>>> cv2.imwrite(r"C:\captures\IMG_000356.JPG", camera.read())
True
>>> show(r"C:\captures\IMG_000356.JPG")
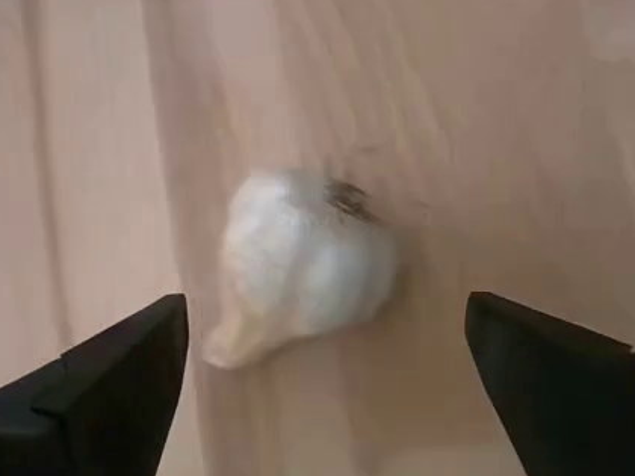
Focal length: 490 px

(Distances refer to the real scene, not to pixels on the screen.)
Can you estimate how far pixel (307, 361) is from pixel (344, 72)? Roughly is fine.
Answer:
roughly 9 cm
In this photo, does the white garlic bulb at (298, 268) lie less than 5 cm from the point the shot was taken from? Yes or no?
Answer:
no
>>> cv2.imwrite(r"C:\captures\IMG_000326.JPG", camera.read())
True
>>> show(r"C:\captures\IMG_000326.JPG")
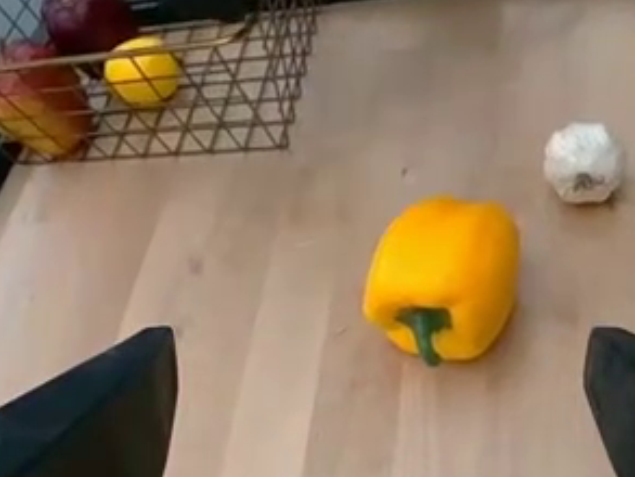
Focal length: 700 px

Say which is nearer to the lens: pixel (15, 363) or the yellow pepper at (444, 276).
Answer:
the yellow pepper at (444, 276)
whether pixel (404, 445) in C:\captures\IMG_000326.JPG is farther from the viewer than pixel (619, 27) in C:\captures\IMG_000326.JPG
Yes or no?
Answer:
no
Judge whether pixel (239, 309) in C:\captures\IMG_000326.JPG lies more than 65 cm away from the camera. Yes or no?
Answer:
no
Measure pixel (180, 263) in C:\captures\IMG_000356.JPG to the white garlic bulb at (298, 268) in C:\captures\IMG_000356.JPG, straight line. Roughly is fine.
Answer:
roughly 6 cm
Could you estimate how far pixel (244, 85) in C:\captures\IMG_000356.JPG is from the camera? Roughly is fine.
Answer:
roughly 16 cm
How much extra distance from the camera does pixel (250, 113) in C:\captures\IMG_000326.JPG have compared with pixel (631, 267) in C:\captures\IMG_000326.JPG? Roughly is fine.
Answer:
roughly 16 cm
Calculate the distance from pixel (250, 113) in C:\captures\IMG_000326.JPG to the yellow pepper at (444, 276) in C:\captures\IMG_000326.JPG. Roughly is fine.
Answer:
roughly 27 cm
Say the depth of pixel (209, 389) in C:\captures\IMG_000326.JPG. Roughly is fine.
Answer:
roughly 41 cm
